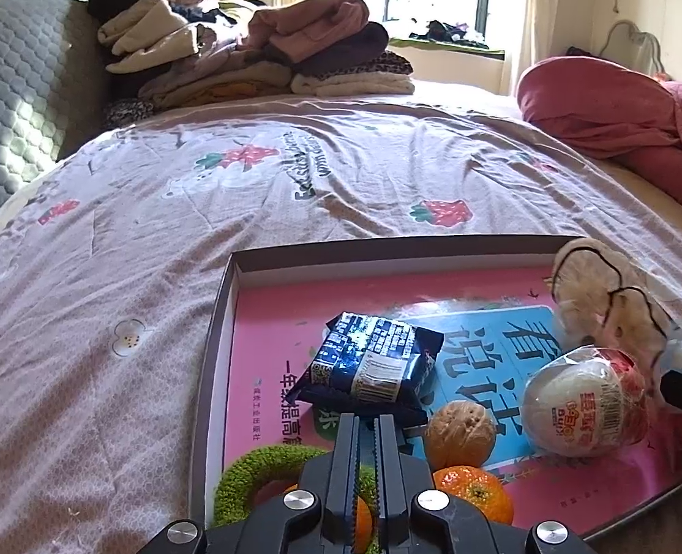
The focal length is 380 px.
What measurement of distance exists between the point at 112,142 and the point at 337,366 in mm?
767

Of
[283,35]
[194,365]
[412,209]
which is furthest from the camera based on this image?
[283,35]

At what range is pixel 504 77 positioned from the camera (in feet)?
8.235

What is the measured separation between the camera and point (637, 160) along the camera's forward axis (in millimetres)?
605

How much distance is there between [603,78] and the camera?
0.611 metres

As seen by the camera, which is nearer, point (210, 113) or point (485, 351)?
point (485, 351)

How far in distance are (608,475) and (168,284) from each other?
0.314 m

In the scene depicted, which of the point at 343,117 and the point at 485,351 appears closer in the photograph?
the point at 485,351

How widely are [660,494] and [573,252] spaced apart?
6.30 inches

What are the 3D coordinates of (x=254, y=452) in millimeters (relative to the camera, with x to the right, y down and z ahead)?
(-37, 72, 143)

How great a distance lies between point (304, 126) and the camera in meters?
0.631

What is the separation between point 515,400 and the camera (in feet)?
0.603

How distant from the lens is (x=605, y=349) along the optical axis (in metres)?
0.151

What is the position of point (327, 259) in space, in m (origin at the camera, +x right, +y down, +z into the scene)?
(-0.010, -0.013, 0.277)

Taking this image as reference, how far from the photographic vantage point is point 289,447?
14.6 cm

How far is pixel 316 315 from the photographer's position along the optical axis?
24.8cm

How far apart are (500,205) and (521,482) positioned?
0.329 metres
